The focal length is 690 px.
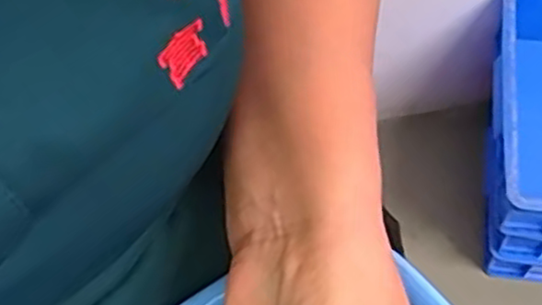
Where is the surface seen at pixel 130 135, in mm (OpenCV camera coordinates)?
(-39, -5, 204)

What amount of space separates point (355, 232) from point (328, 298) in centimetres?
2.8

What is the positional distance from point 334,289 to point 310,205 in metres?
0.037

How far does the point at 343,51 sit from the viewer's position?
29.9 centimetres

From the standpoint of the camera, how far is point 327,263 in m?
0.240

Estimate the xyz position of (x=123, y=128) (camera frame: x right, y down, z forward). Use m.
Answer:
(-0.040, -0.007, 0.200)

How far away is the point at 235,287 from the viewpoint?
265 mm

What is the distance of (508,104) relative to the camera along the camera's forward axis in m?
0.765

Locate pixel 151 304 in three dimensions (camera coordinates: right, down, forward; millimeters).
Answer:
(-49, 63, 309)

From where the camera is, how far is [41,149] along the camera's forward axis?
0.592 feet

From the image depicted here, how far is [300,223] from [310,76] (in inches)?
2.62

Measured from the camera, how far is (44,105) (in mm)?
178

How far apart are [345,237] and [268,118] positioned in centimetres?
6.8

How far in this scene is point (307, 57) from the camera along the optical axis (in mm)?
295

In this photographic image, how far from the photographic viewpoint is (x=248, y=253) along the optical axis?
10.44 inches

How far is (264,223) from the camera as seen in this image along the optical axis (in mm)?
268

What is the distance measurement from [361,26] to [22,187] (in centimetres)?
18.1
